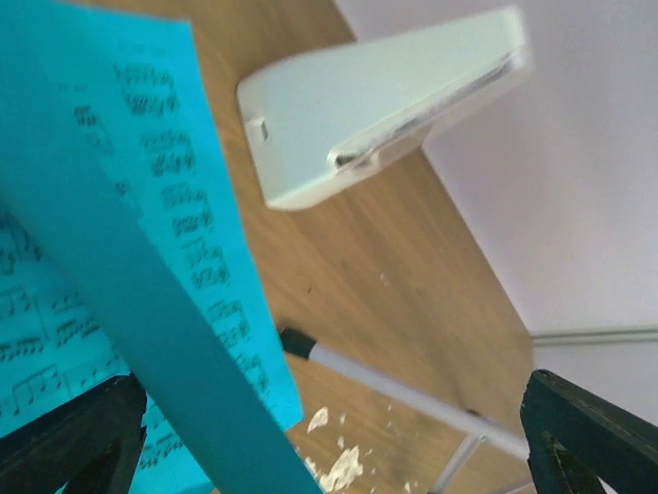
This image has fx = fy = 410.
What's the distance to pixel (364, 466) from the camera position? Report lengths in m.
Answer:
~0.360 m.
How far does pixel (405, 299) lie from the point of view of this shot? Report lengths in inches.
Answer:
~19.0 in.
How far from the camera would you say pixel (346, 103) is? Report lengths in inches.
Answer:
~10.9 in.
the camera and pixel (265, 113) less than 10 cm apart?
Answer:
No.
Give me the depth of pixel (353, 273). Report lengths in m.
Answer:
~0.405 m.
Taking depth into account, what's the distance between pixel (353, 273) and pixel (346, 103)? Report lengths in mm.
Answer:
~180 mm.
